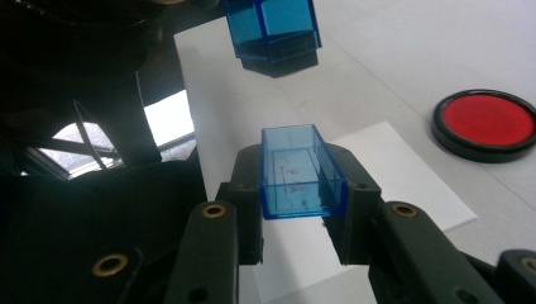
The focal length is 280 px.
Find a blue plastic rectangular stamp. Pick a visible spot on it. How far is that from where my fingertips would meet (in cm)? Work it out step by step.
Where the fingertips would meet: at (289, 167), depth ≈ 11.2 cm
Blue plastic rectangular stamp: at (304, 186), depth ≈ 7.9 cm
Ahead = object depth − fingertip depth = 7.9 − 11.2 = -3.3 cm
Right of the fingertips ≈ 0.2 cm
Down from the fingertips ≈ 0.4 cm
Distance = √(ahead² + right² + down²) = √((-3.3)² + 0.2² + 0.4²) = 3.3 cm
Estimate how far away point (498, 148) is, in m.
0.188
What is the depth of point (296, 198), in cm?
8.0
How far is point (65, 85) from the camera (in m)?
0.294
